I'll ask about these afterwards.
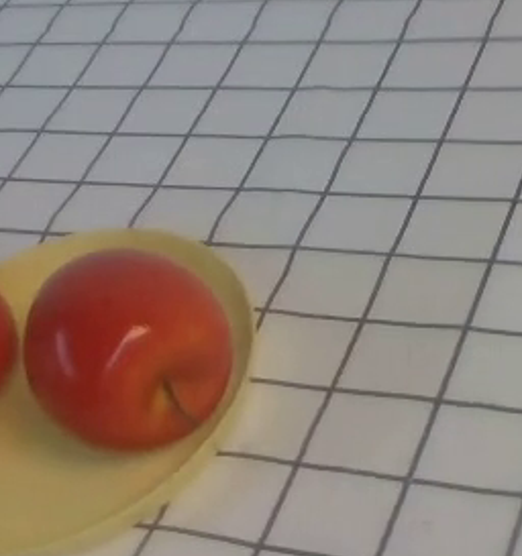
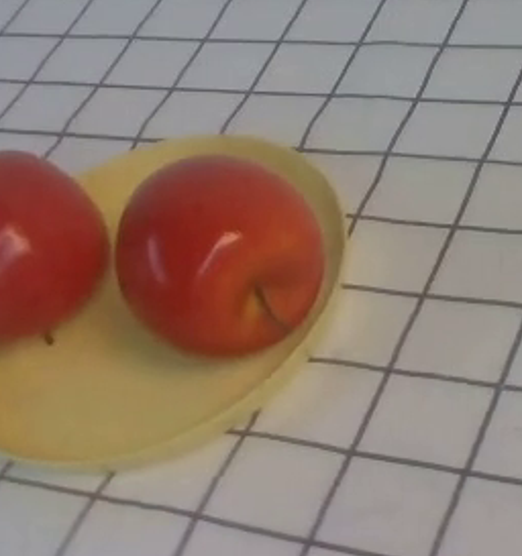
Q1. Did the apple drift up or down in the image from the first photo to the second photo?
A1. Up.

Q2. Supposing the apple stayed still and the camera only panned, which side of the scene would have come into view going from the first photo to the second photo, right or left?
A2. Left.

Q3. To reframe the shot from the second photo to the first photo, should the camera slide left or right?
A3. Right.

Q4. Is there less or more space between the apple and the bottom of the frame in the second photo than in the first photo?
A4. More.

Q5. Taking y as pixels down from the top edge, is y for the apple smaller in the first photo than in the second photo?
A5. No.

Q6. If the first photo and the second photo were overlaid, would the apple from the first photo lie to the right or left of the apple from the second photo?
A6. Left.

